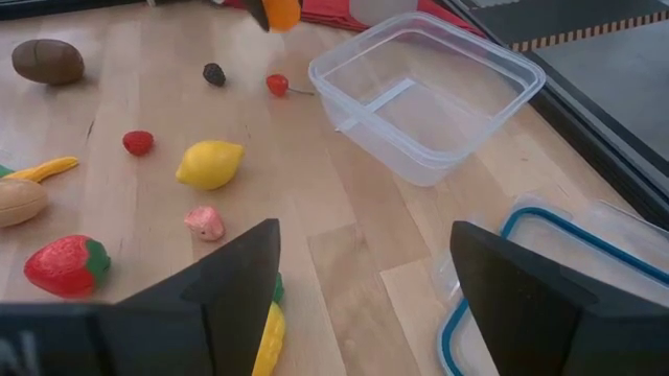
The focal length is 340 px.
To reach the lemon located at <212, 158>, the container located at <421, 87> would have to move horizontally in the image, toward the left.
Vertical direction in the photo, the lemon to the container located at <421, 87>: up.
